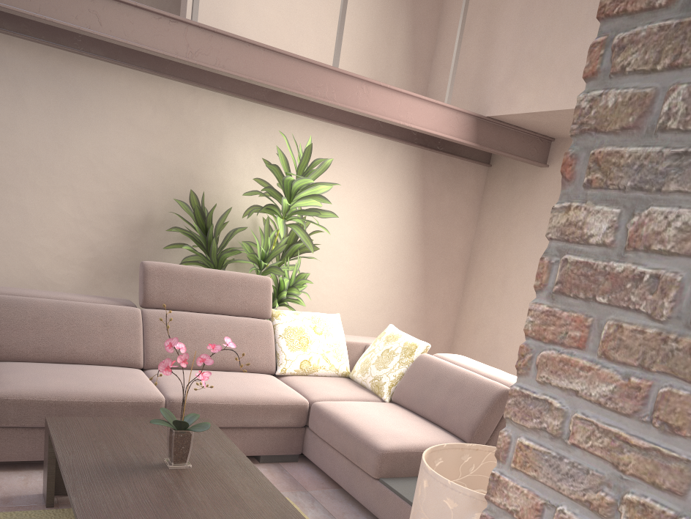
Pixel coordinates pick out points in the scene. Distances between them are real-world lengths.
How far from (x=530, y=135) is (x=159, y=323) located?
3.11m

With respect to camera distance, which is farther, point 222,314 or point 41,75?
point 41,75

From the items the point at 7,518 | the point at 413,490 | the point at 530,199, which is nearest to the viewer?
the point at 7,518

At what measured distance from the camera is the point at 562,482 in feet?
3.21

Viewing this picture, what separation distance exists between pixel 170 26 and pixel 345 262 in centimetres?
211

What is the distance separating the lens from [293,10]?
5215 millimetres

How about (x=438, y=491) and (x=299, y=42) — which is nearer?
(x=438, y=491)

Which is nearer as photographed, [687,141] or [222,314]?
[687,141]

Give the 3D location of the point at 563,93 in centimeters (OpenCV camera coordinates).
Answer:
(135, -99, 442)

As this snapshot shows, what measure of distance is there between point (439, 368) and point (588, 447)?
2.76 meters

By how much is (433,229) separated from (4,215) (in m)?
3.20

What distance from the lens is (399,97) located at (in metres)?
4.75

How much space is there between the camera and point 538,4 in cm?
476

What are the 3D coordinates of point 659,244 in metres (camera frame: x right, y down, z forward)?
(0.43, -0.02, 0.92)

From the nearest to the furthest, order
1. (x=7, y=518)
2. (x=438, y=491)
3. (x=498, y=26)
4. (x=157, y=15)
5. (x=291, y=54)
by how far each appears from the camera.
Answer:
(x=438, y=491) < (x=7, y=518) < (x=157, y=15) < (x=291, y=54) < (x=498, y=26)

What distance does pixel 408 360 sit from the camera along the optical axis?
3.94 m

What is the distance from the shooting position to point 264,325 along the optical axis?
415 cm

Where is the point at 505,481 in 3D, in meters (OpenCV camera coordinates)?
(0.28, 0.38, 1.09)

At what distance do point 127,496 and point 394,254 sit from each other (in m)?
3.86

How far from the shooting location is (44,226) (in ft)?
14.7

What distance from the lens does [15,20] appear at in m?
4.34

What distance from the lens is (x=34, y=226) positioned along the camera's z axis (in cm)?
446

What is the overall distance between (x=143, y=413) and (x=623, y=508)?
2.73m
